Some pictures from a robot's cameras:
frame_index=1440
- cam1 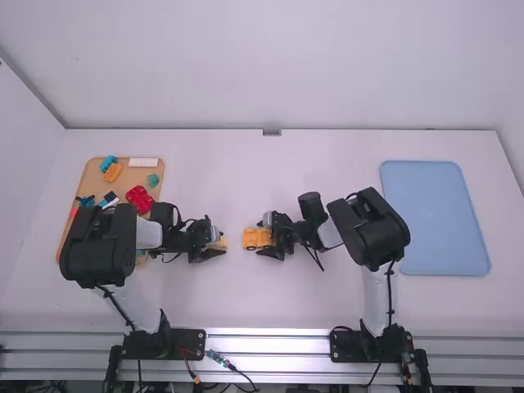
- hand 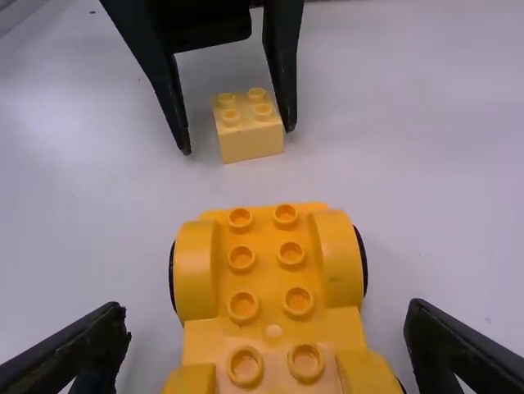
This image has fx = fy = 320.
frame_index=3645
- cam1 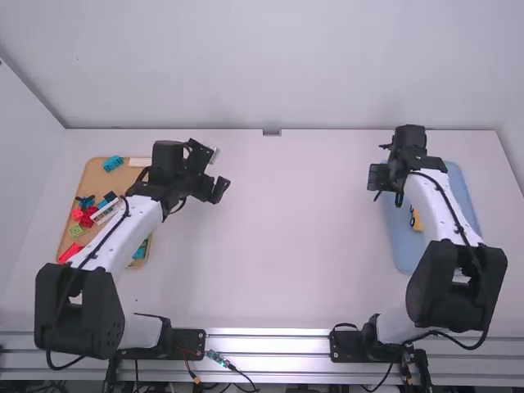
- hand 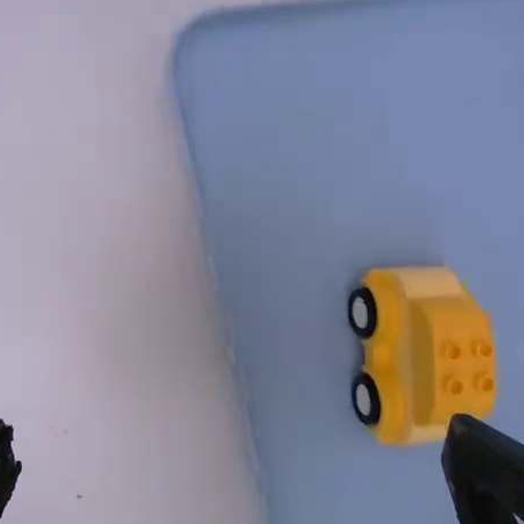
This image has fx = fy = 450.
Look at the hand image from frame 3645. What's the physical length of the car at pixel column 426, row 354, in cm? Around 8.9 cm, longest side.
